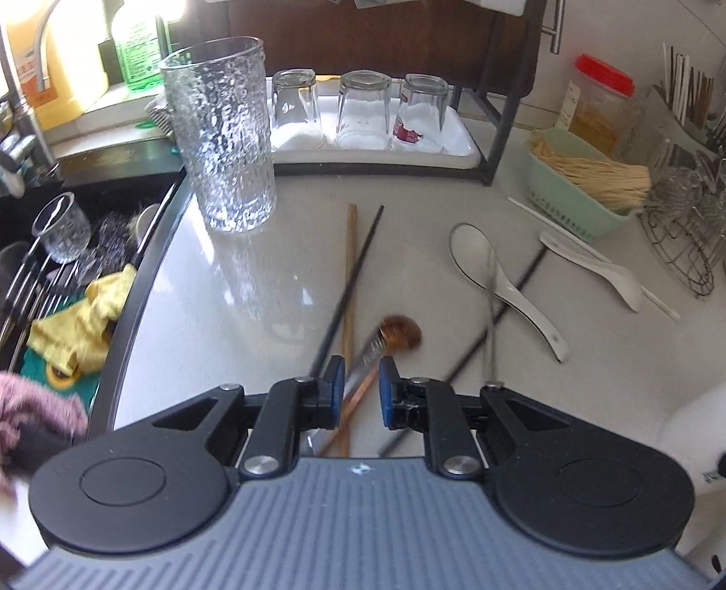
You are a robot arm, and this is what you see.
For this image, determine the depth of the spot at (x=321, y=223).
Answer: 30.5 centimeters
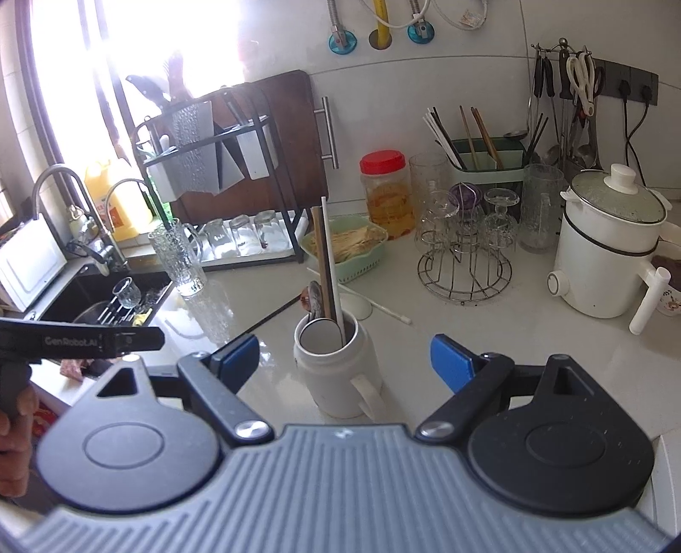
For this image, determine the depth of the spot at (x=506, y=147).
Answer: 57.4 centimeters
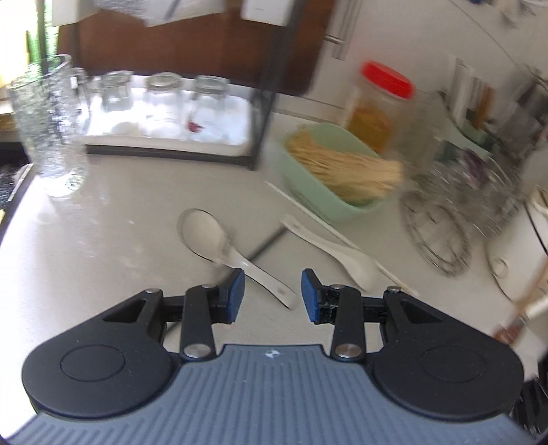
For this image, determine the depth of the spot at (x=244, y=308).
Answer: 23.7 centimeters
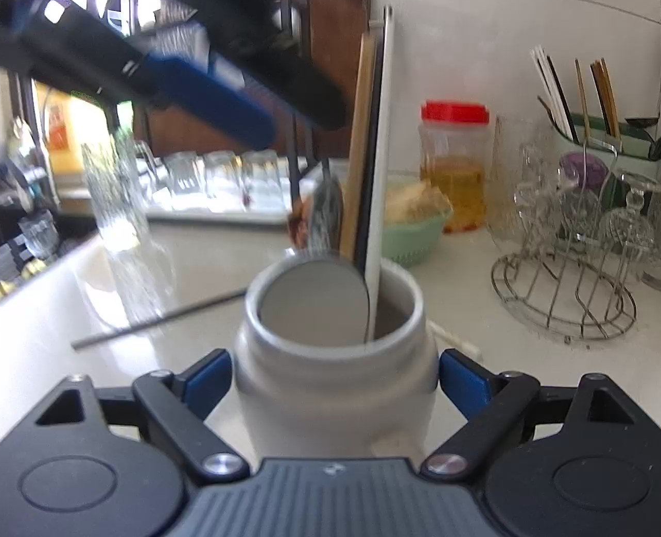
For this image, determine the depth of the spot at (x=651, y=386).
Answer: 22.8 centimeters
